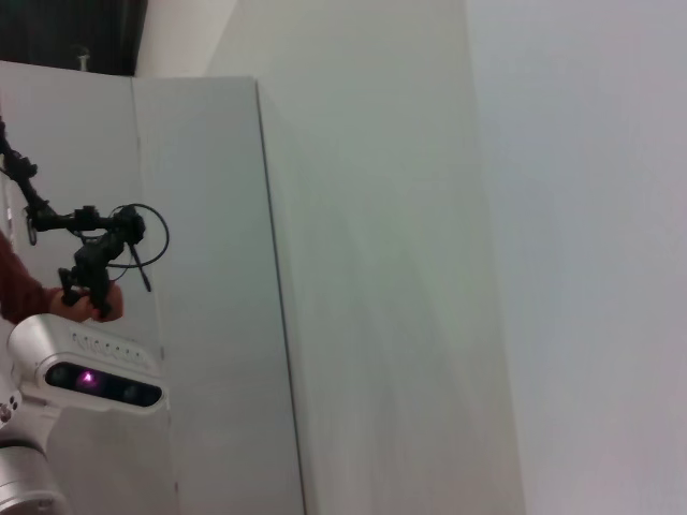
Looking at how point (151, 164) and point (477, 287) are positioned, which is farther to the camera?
point (151, 164)

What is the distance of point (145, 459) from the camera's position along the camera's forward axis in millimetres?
1698

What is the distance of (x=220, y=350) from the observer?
177.0 centimetres

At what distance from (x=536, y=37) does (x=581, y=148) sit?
128 millimetres

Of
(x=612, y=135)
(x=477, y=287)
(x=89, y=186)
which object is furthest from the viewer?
(x=89, y=186)

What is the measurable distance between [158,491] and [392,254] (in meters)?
0.95

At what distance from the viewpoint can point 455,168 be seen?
41.11 inches

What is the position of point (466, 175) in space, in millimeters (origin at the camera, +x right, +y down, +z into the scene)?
(182, -133, 1018)

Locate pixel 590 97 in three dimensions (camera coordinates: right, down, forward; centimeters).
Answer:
(21.1, -14.3, 57.5)

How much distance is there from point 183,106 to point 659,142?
1.49 metres

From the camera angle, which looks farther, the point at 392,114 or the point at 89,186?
the point at 89,186

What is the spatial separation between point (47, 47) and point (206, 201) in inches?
106.08

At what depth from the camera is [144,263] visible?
5.577ft

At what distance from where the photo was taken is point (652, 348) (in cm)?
53.3

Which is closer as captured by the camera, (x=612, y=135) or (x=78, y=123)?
(x=612, y=135)

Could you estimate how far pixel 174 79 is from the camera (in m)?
1.79

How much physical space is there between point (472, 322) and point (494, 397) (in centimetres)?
12.0

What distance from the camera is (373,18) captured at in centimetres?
123.6

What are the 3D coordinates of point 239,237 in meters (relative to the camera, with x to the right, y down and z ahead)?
(-0.306, -0.062, 1.800)

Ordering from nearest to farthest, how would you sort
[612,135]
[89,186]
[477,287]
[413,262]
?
[612,135] → [477,287] → [413,262] → [89,186]

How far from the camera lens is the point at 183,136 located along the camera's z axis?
177.8 centimetres

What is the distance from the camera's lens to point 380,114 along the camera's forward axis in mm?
1248

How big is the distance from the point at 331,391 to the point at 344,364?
116mm
